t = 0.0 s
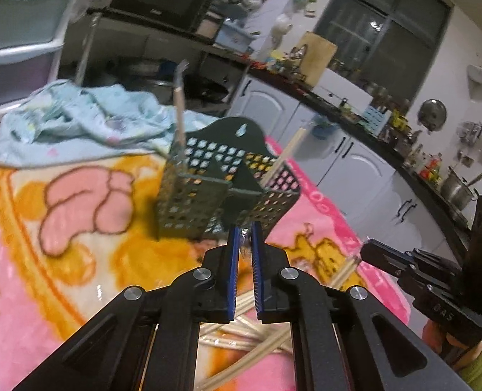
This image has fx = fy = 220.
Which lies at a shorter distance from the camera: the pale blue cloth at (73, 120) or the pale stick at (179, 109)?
The pale stick.
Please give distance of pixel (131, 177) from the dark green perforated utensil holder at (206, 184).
Around 16.7 centimetres.
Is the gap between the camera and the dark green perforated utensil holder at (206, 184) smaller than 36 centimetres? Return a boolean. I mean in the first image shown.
True
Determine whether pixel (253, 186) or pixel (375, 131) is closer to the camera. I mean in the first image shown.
Pixel (253, 186).
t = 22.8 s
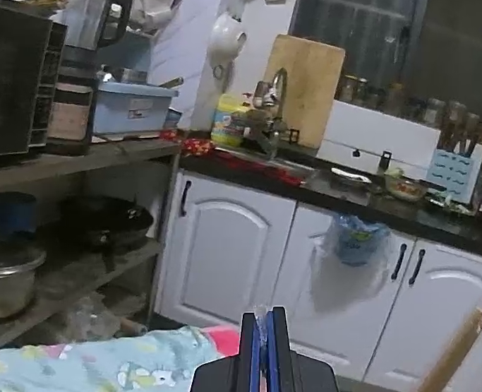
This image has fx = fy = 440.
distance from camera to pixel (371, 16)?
Around 191.4 centimetres.
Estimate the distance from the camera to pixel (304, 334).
Around 147.0 centimetres.
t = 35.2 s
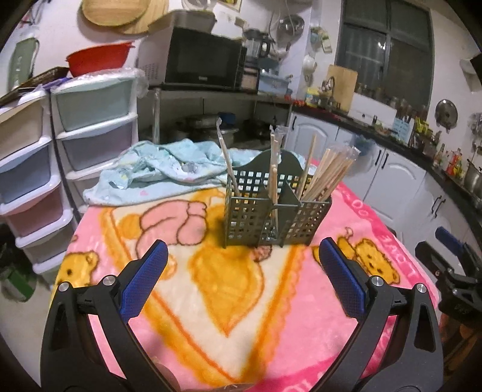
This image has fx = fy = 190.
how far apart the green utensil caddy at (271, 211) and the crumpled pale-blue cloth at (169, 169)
Around 29.7 centimetres.
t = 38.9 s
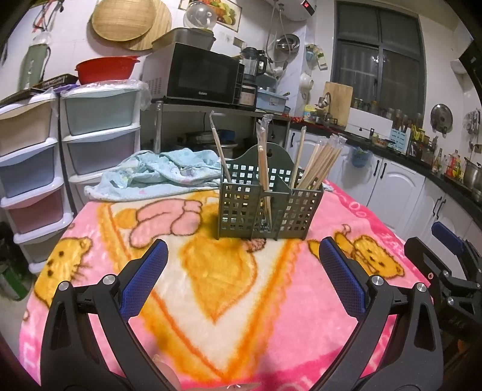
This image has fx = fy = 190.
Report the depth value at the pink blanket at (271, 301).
Around 21.1 centimetres.
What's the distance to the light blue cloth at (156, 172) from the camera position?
Around 45.2 centimetres.
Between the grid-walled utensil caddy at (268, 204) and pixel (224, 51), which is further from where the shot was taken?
Pixel (224, 51).
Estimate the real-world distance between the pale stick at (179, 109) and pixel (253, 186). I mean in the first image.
Around 13.8 centimetres.
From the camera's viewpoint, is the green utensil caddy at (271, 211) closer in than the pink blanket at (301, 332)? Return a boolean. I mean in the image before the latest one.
False
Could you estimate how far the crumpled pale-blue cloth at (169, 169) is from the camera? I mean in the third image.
Around 45.3 centimetres.
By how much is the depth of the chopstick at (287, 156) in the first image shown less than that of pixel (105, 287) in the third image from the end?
111.7 centimetres.
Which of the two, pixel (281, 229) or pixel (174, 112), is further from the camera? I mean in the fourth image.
Pixel (174, 112).
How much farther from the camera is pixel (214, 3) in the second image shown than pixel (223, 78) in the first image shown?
21.6 centimetres.
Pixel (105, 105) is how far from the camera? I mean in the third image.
Around 45.7 centimetres.
